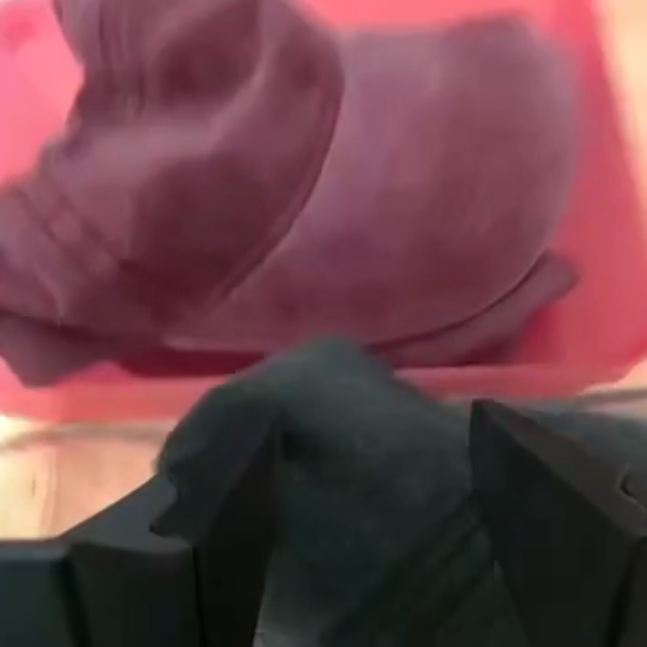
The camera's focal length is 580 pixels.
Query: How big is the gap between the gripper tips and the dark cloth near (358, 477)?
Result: 0.4 in
